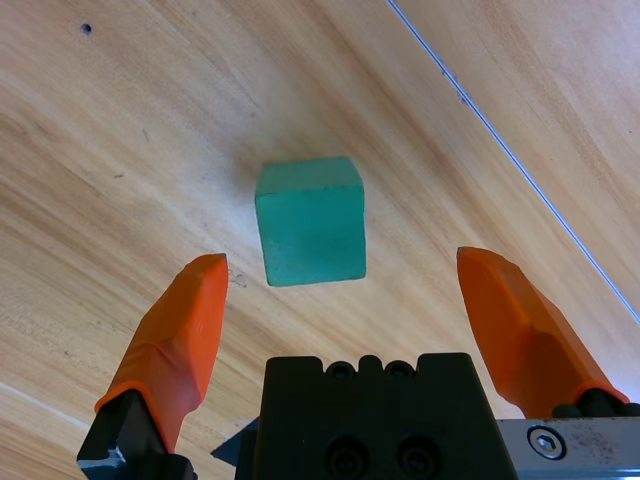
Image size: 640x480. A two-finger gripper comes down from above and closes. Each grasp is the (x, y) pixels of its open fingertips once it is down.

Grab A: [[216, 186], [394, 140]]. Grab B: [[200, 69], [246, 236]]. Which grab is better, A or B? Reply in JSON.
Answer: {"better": "A", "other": "finger_hits_object"}

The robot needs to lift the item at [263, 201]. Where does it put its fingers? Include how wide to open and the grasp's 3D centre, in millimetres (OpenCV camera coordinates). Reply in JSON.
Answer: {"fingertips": [[240, 216], [379, 202]], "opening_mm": 63, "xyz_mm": [-4, -15, 177]}

